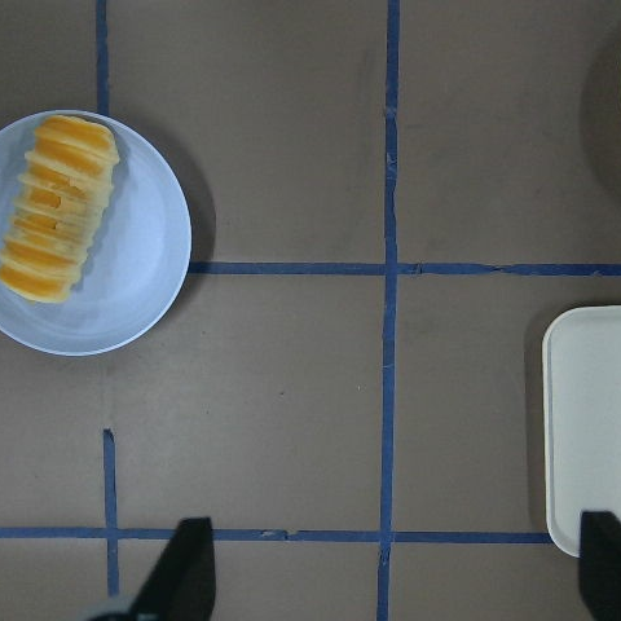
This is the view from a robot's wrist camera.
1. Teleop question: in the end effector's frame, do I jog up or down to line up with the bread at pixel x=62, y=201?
up
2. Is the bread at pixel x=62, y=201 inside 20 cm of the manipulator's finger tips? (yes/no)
no
